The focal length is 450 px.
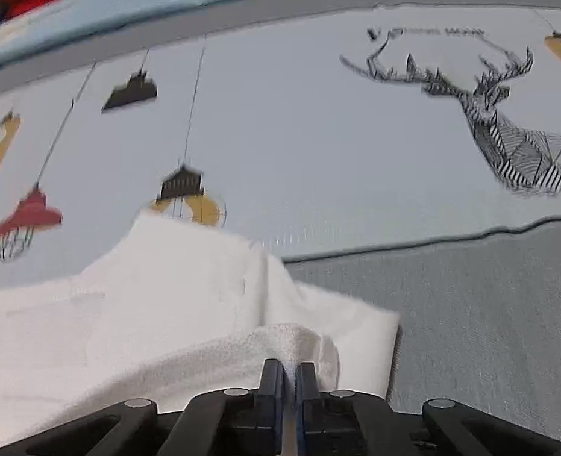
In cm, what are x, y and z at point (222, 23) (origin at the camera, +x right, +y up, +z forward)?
(-6.7, 23.7, 48.2)

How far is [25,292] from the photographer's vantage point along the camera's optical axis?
268mm

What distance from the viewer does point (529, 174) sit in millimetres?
268

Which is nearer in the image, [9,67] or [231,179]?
[231,179]

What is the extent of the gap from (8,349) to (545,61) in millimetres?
498

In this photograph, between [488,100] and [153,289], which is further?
[488,100]

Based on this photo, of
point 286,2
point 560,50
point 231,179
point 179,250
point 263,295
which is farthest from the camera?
point 286,2

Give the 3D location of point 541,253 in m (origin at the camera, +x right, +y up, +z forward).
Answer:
(0.150, -0.012, 0.229)

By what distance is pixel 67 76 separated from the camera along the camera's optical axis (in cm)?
47.2

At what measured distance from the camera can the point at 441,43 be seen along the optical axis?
388 millimetres

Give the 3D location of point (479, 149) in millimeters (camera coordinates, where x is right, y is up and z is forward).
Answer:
(137, 56, 288)

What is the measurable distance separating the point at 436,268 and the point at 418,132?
0.386 ft

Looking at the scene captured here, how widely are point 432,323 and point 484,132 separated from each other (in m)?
0.162

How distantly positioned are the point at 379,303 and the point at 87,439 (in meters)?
0.176

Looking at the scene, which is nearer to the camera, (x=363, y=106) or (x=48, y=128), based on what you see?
(x=363, y=106)

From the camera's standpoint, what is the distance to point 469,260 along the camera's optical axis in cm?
23.4

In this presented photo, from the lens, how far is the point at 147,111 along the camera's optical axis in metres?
0.384

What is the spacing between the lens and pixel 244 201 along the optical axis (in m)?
0.289

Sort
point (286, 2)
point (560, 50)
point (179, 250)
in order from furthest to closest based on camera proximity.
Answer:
point (286, 2), point (560, 50), point (179, 250)

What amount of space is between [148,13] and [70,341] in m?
0.464

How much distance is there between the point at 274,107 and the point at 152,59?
0.186 meters

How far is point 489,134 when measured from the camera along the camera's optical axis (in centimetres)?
29.8

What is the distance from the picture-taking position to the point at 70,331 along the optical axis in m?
0.242
